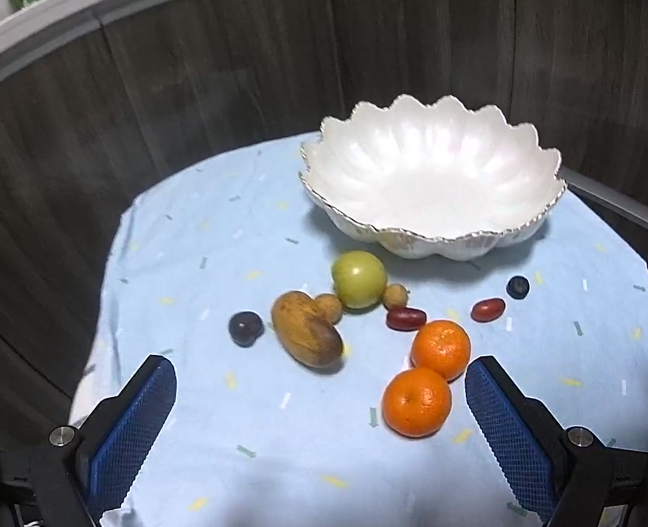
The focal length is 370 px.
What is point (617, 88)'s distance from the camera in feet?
1.170

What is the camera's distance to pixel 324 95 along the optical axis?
0.748 meters

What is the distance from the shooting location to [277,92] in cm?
66.2

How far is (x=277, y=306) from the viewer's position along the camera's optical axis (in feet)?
0.945

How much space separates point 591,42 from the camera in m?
0.346

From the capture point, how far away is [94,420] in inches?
2.83

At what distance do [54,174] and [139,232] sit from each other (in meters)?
0.184

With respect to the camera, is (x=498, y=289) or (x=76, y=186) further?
(x=76, y=186)

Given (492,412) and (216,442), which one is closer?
(492,412)

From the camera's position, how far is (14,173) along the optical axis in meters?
0.385

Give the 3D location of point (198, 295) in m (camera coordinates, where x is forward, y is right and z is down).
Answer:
(0.357, -0.125, 0.033)

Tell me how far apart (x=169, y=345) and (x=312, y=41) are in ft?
2.078

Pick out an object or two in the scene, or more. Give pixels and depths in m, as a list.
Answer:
- small dark blue berry (517, 287): 0.300 m
- green apple (359, 279): 0.303 m
- brown oblong fruit (306, 327): 0.265 m
- dark round plum (245, 327): 0.302 m

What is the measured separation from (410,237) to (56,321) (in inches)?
23.91

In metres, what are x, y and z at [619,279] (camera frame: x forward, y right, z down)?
(0.287, 0.296, 0.019)

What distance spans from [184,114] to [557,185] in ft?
1.797

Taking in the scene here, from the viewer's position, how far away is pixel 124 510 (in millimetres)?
201
